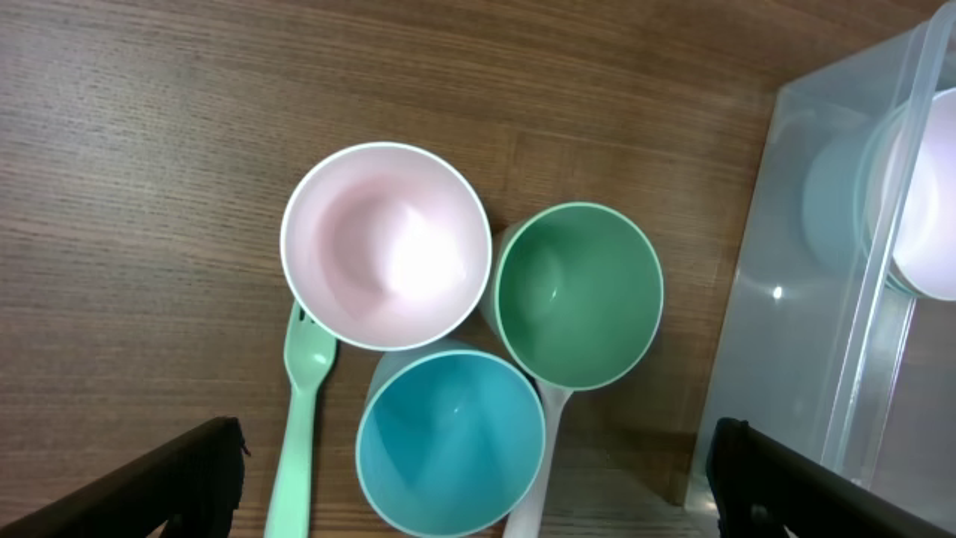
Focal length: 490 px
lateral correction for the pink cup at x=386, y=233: Left
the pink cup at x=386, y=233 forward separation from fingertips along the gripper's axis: 16.6 centimetres
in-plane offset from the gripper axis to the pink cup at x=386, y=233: Left 4.8 centimetres, down 2.3 centimetres
